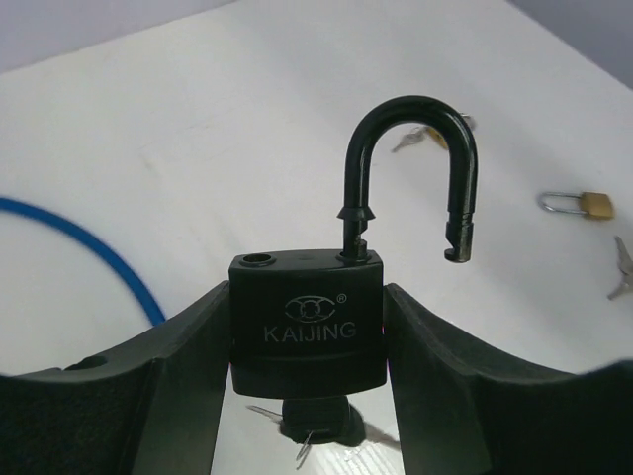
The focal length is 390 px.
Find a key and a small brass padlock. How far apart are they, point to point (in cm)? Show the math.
Key: pixel (413, 138), depth ≈ 42.6 cm
Small brass padlock: pixel (594, 205), depth ≈ 39.4 cm
Difference across the image ≈ 19.7 cm
Depth difference = 42.6 - 39.4 = 3.2 cm
Straight-line distance = sqrt(difference across the image^2 + depth difference^2) = sqrt(19.7^2 + 3.2^2) = 20.0 cm
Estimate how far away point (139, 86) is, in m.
0.419
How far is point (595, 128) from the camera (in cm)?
46.8
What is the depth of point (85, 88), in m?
0.409
